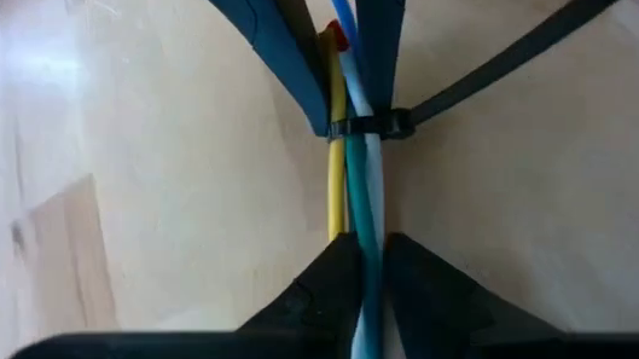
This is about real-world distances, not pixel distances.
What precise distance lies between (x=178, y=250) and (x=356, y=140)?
77 millimetres

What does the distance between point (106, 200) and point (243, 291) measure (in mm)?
72

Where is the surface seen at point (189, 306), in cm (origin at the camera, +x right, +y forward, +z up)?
(-4.4, 13.4, -4.3)

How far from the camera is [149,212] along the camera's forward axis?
14.9 cm

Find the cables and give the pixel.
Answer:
[353, 172]

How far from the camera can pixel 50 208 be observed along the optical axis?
0.169 metres

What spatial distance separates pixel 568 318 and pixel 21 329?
19.2 cm

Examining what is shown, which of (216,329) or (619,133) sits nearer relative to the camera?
(619,133)

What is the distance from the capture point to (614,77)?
0.338 feet

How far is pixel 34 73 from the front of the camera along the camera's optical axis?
0.199 meters

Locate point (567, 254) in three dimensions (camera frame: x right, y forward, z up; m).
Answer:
(0.065, 0.099, -0.020)

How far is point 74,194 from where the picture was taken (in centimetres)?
16.6

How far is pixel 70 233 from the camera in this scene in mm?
161

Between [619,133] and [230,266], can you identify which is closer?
[619,133]

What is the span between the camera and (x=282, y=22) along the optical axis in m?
0.086

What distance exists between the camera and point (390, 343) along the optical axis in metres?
0.105

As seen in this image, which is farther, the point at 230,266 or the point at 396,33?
the point at 230,266

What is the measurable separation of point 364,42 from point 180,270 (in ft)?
0.323
